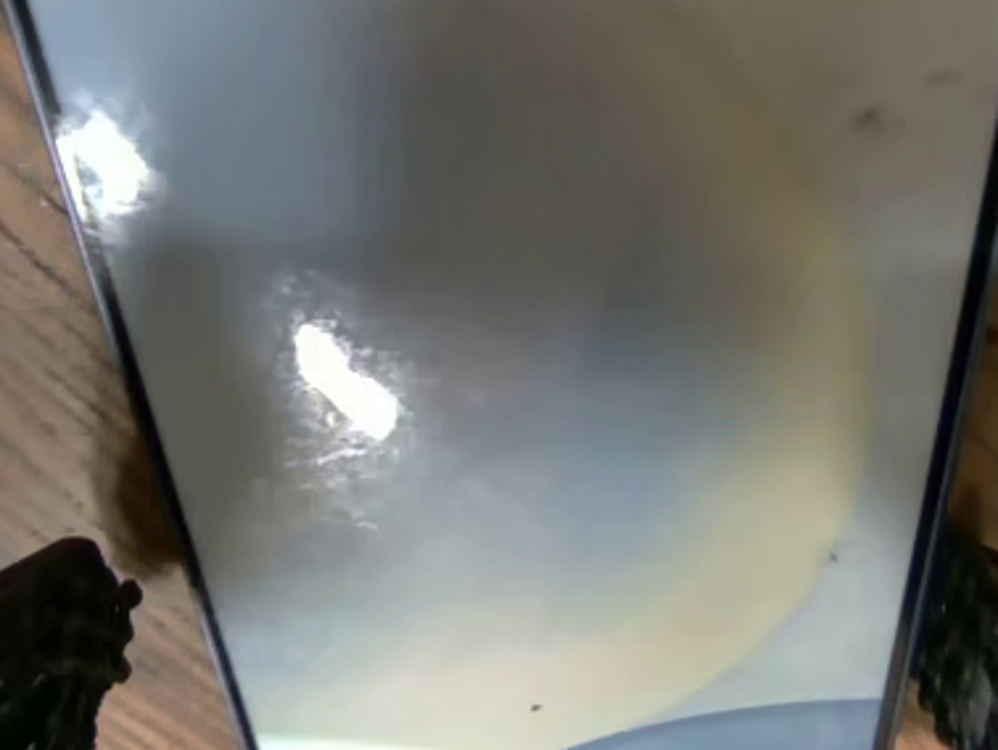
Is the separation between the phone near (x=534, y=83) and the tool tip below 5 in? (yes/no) yes
